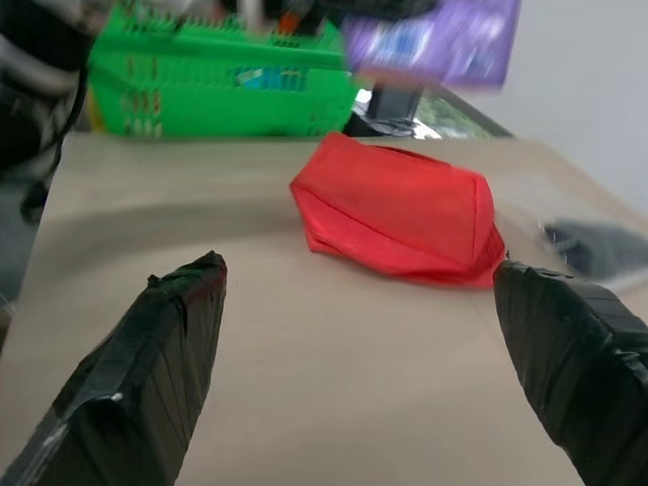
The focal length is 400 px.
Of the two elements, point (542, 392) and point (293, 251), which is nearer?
point (542, 392)

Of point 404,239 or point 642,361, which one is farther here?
point 404,239

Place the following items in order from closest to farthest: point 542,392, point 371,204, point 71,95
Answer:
point 542,392, point 71,95, point 371,204

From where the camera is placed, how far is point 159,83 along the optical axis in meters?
0.432

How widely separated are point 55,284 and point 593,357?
34.4 centimetres

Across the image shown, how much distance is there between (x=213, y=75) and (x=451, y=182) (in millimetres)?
303

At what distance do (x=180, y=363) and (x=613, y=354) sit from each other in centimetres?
7.0

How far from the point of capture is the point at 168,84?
436 mm

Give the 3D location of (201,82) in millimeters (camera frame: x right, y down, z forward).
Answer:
(-131, -180, 447)

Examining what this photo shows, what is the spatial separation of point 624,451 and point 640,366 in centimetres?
1.3

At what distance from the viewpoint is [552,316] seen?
2.94 inches

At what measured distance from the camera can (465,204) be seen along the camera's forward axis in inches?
18.16

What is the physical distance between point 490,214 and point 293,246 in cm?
23.4

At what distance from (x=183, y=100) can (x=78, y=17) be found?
0.665 feet

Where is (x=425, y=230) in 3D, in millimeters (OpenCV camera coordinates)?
(112, -13, 417)

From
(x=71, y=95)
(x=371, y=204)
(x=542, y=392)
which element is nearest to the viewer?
(x=542, y=392)

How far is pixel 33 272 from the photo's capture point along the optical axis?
30.7 centimetres

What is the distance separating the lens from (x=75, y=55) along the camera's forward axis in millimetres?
275

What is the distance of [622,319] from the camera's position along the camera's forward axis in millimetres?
65

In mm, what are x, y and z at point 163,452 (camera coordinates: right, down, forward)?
(-25, 34, 64)

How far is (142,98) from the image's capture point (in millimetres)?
439

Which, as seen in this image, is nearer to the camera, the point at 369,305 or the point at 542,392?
the point at 542,392

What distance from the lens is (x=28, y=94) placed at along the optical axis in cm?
27.4
